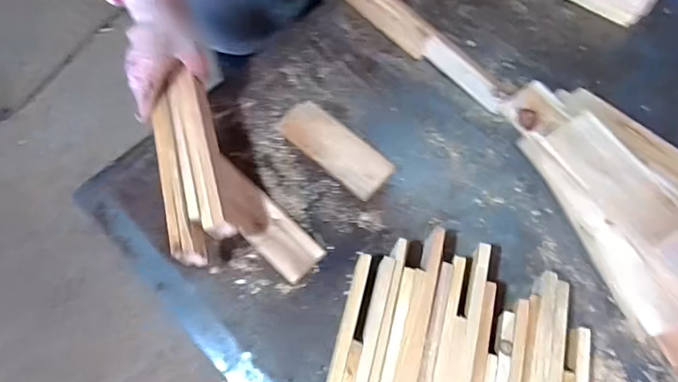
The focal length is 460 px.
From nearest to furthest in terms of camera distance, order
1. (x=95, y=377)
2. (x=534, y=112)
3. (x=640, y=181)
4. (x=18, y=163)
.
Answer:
(x=640, y=181)
(x=534, y=112)
(x=95, y=377)
(x=18, y=163)

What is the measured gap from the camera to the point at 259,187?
2.275 feet

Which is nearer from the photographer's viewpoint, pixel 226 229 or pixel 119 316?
pixel 226 229

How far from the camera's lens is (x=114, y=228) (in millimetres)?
687

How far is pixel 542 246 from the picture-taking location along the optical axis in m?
0.647

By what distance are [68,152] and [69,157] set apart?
0.018 meters

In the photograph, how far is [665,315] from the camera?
0.567 metres

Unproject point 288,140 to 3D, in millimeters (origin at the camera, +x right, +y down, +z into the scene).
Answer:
(-80, -80, 726)

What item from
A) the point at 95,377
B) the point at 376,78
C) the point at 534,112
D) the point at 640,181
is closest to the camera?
the point at 640,181

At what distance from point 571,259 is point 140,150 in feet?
2.146

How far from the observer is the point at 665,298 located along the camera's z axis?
22.21 inches

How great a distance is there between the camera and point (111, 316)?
120.4 centimetres

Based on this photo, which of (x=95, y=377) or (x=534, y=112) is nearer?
(x=534, y=112)

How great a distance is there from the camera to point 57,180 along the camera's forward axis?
54.72 inches

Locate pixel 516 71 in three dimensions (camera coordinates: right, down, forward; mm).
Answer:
(300, -201, 780)

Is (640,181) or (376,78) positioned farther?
(376,78)

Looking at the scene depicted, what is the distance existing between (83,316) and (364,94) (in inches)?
38.50

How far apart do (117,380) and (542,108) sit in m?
1.147

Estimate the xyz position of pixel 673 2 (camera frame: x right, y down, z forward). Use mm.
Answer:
(571, -322, 787)

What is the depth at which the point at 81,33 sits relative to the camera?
1464 mm

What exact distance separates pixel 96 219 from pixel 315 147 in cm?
35.0

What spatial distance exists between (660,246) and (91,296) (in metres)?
1.269

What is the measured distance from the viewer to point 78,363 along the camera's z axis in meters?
1.173
